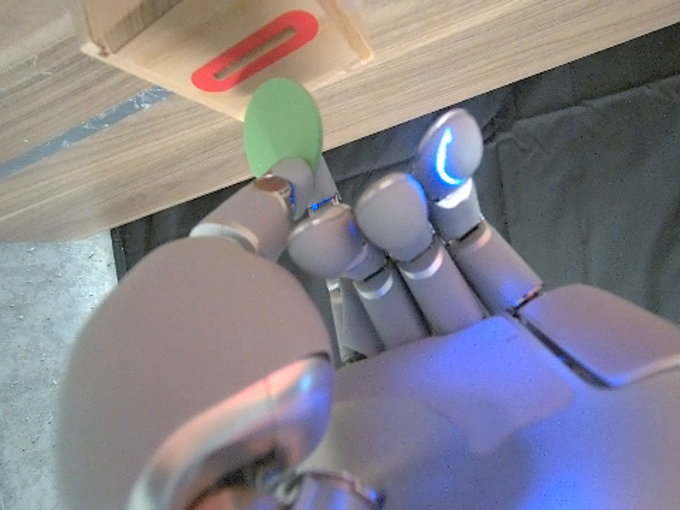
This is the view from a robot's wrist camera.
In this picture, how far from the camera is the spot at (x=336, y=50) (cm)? It's about 16.0 cm away.
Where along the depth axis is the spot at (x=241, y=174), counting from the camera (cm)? Its depth is about 55.7 cm.
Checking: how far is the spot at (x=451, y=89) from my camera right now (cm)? The camera is 42.4 cm from the spot at (x=451, y=89).
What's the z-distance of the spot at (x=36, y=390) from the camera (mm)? About 618 mm.
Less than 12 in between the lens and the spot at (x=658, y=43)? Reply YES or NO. NO
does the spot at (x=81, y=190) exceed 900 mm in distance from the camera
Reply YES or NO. NO
